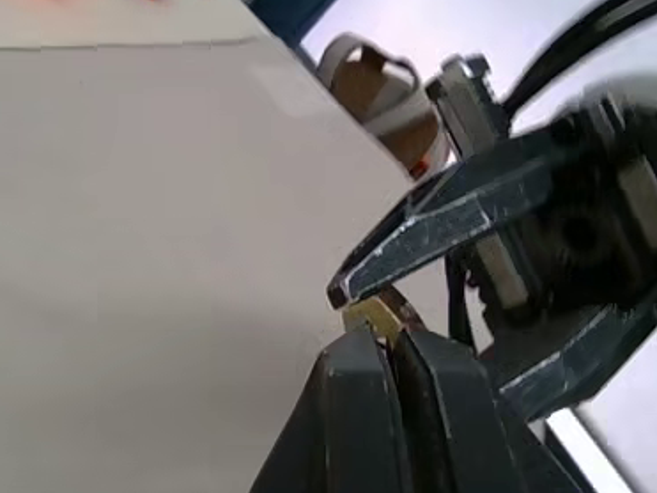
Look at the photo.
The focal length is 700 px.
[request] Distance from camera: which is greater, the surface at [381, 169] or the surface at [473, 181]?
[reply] surface at [381, 169]
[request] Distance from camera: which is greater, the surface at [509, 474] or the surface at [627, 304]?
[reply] surface at [627, 304]
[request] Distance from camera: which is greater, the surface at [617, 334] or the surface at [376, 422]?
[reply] surface at [617, 334]
